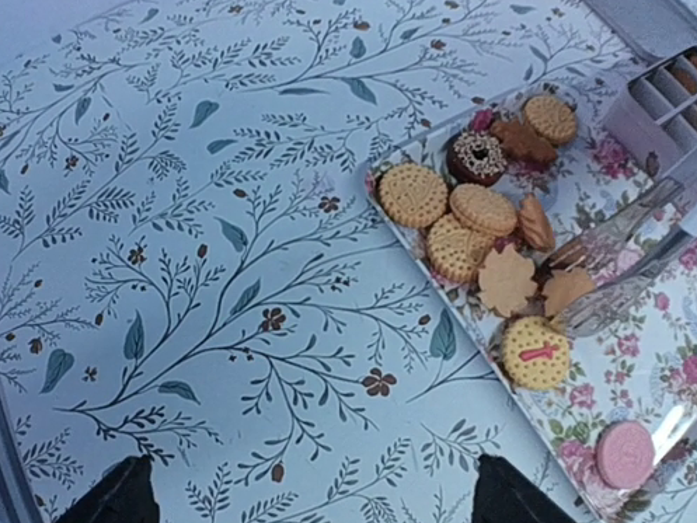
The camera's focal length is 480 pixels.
depth at point <248, 222>: 321 mm
distance camera to point <79, 398>: 263 mm
greater camera distance (point <614, 48>, point <171, 411>): point <614, 48>
point <657, 229> camera depth: 331 mm
point <672, 149> range from camera: 304 mm
real distance point <248, 222> to point <230, 96>: 123 mm
